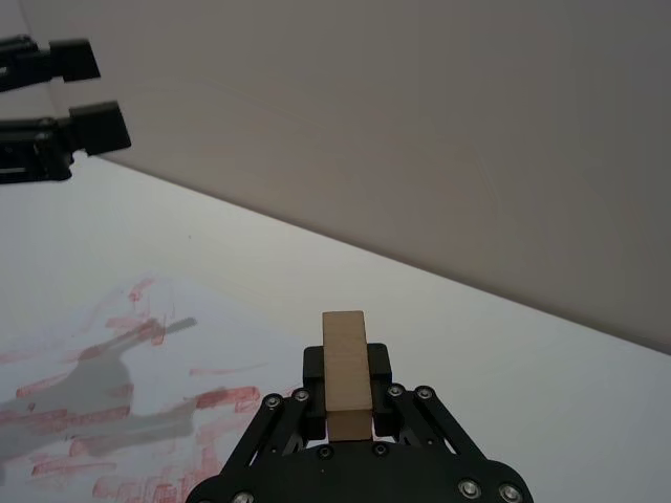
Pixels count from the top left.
Q: The point at (x=12, y=190) or the point at (x=620, y=26), farther from camera? Reply in plain English.
A: The point at (x=12, y=190), it's more distant.
Q: The point at (x=195, y=473) or the point at (x=635, y=195), farther from camera? Reply in plain English.
A: The point at (x=635, y=195), it's more distant.
Q: The point at (x=34, y=244) or the point at (x=510, y=158), farther from camera? Reply in plain English.
A: The point at (x=34, y=244), it's more distant.
Q: How far is the point at (x=635, y=195) from the point at (x=195, y=473) in inches? Reply in plain English.
A: About 14.1 inches.
